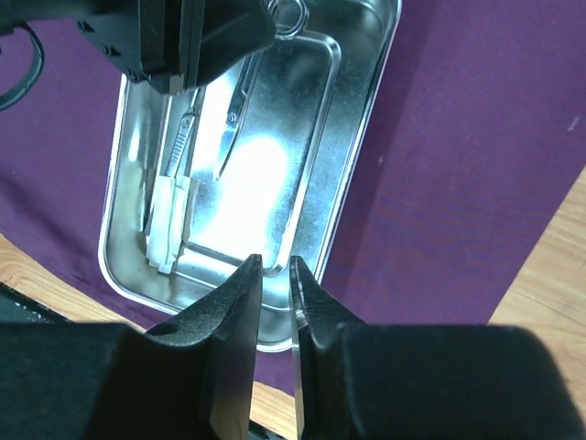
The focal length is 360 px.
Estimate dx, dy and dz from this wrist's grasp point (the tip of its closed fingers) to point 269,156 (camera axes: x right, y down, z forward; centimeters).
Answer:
(-0.9, -6.4, 10.8)

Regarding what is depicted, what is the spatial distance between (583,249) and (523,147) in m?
0.075

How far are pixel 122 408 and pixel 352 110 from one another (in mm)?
229

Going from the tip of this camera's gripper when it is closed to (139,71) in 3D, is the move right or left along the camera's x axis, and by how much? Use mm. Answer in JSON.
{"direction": "left", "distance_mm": 55}

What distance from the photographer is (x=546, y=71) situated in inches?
8.12

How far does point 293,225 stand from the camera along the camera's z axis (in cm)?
26.2

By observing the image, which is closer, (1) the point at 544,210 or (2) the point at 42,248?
(1) the point at 544,210

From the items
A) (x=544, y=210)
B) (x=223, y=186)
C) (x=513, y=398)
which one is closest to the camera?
(x=513, y=398)

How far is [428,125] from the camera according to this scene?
0.227m

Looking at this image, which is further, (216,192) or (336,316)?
(216,192)

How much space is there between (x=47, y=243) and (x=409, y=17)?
33.3 cm

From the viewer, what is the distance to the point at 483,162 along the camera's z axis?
0.223 metres

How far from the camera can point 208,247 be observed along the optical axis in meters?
0.282

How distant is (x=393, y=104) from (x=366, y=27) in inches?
1.99

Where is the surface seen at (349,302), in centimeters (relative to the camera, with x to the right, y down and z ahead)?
(4.3, 6.2, 26.0)

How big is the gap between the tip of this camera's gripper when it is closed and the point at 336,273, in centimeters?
11.9

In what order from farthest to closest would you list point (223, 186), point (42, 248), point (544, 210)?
point (42, 248) → point (223, 186) → point (544, 210)

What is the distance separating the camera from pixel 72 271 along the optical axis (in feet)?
0.995

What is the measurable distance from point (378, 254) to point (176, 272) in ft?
0.529

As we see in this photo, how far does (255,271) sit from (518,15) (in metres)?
0.215

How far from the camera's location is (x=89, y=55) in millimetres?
279

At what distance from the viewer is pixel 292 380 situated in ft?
0.897

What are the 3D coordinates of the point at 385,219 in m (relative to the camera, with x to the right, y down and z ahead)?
(0.065, 0.001, 0.244)

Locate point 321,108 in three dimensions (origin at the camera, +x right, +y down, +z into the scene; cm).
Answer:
(2.1, -7.4, 24.2)

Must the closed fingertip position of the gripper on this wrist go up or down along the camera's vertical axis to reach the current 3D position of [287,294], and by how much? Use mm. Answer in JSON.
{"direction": "down", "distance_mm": 39}

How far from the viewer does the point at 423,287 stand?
0.245 meters
